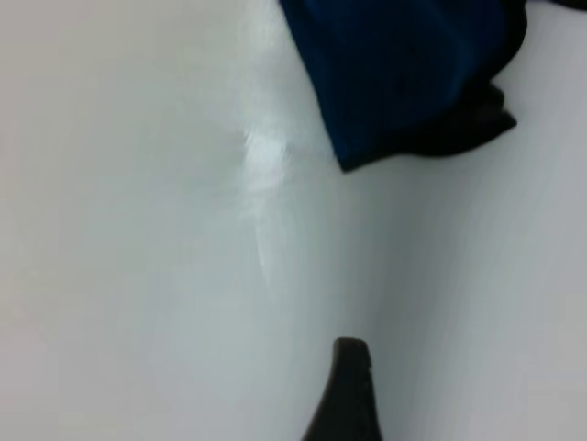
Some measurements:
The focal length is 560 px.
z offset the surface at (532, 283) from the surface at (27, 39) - 5.8 centimeters
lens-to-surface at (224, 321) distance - 34.6 centimeters
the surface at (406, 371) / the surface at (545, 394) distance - 9.4 centimeters
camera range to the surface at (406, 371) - 36.2 centimeters
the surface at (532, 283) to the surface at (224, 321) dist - 18.7 centimeters
